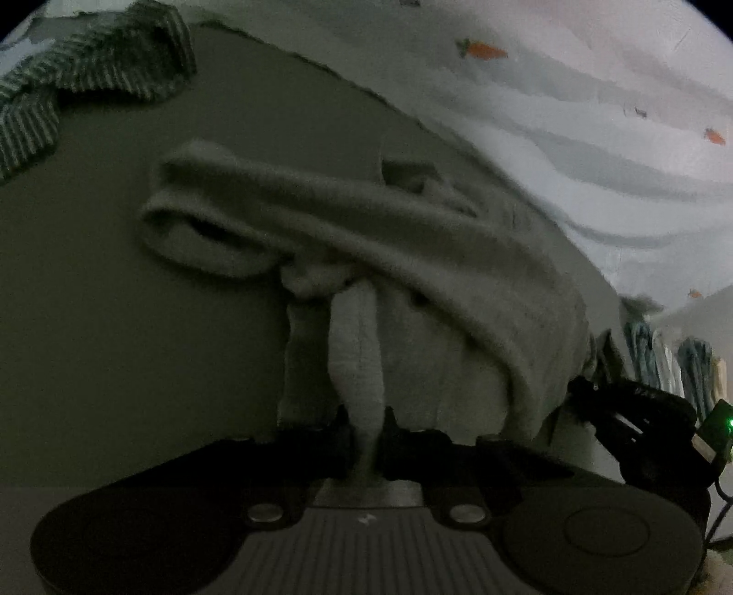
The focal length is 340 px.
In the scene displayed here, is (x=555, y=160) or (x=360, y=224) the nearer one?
(x=360, y=224)

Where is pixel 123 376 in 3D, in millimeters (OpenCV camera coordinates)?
(-125, 23, 142)

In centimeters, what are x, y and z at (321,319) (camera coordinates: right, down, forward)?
(-2.4, -0.6, 18.6)

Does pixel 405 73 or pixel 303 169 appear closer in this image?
pixel 303 169

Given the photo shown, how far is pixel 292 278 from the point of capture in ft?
0.59

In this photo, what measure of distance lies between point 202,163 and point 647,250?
2.500ft

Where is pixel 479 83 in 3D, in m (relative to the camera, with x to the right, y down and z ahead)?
(0.153, -0.331, 0.351)

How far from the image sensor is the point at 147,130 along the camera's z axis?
0.634ft

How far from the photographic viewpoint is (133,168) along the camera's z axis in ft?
0.59

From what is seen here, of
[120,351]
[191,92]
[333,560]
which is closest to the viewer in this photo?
[333,560]

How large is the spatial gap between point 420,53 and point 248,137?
0.27 m

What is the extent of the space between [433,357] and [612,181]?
0.52 metres

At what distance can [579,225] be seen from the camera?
520 mm

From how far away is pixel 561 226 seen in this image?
1.763ft

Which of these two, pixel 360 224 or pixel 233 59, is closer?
pixel 360 224

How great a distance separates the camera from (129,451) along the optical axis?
0.13 metres

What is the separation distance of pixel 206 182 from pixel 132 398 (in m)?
0.12

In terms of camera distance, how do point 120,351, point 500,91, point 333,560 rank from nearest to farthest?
point 333,560
point 120,351
point 500,91

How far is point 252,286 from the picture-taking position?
0.647 ft

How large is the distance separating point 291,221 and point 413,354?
9.4 centimetres

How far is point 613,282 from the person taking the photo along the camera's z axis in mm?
622

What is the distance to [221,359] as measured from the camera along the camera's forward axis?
0.571 ft

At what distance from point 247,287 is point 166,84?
0.23 metres
